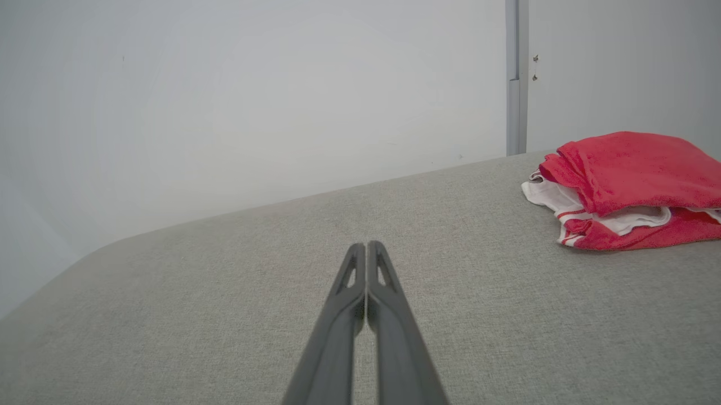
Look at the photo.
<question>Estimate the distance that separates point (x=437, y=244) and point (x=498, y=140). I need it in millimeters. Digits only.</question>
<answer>462</answer>
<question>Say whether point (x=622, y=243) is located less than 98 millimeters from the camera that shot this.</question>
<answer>No.</answer>
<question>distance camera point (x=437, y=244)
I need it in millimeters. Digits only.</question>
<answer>288</answer>
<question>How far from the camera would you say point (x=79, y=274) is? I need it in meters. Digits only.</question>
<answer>0.475</answer>
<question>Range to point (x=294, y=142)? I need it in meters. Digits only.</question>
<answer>0.658</answer>
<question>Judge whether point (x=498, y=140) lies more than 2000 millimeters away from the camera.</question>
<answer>No.</answer>
